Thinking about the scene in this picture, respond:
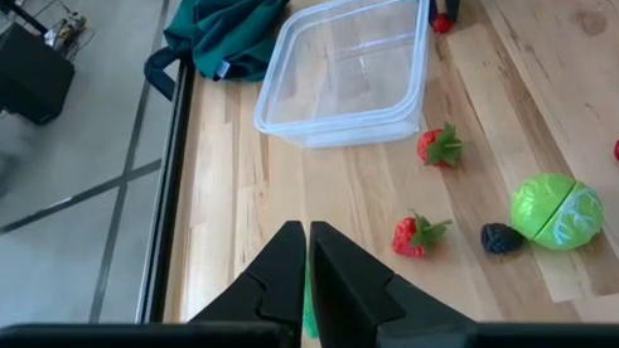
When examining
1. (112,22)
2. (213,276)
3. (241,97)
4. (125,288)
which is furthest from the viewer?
(112,22)

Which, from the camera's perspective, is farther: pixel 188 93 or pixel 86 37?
pixel 86 37

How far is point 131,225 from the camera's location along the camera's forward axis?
79.17 inches

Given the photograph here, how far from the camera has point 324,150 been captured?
17.58 inches

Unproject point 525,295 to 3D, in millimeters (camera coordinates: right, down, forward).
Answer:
(149, 84, 295)

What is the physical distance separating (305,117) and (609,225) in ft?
0.994

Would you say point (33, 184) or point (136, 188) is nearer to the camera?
point (136, 188)

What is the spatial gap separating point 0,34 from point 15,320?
88.82 inches

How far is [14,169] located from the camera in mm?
3080

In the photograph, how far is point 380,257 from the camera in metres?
0.356

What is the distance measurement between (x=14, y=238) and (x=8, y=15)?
2.304 metres

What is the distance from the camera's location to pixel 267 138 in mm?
501

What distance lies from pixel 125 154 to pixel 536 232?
2.449 m

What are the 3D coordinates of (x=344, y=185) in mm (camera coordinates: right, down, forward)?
(34, 12, 411)

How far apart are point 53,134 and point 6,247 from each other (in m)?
0.958

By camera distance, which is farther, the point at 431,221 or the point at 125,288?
the point at 125,288

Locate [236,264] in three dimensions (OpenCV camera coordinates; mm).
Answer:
(-78, 95, 428)

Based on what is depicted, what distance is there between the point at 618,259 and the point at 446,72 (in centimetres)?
21.9

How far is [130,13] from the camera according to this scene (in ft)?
11.550

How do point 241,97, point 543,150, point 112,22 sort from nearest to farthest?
point 543,150
point 241,97
point 112,22

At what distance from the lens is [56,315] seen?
193.6 centimetres

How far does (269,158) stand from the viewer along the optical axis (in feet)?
1.586

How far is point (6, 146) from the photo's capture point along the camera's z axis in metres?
3.403
